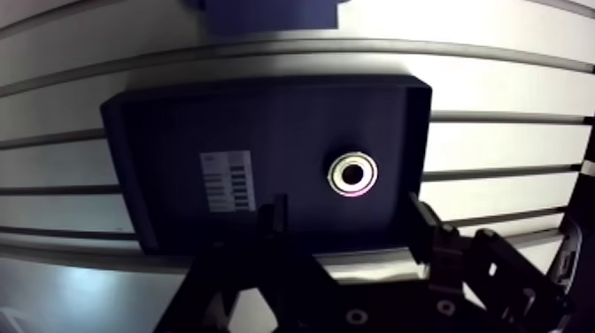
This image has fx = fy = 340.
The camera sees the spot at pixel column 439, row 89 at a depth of 22 centimetres.
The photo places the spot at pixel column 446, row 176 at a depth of 26 centimetres.
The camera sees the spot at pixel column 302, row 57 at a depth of 21 centimetres.
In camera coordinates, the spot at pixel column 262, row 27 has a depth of 18 centimetres.
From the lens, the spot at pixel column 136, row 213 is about 23 centimetres away.
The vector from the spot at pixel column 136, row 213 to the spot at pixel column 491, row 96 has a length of 28 centimetres.
